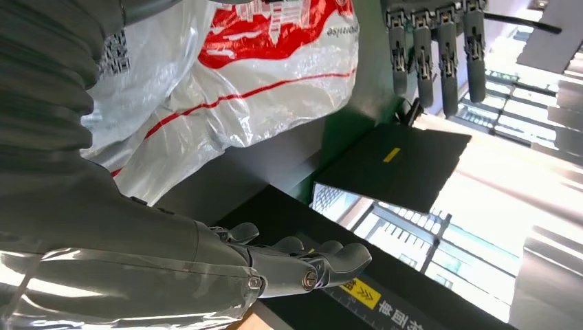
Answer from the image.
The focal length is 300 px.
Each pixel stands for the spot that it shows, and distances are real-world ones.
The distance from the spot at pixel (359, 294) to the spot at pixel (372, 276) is 1.1 inches.
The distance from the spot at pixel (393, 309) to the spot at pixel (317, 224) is 5.1 inches.
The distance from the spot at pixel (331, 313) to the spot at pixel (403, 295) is 3.2 inches.
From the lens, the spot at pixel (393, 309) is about 11.9 inches away.
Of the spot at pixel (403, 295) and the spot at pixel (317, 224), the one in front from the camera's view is the spot at pixel (403, 295).
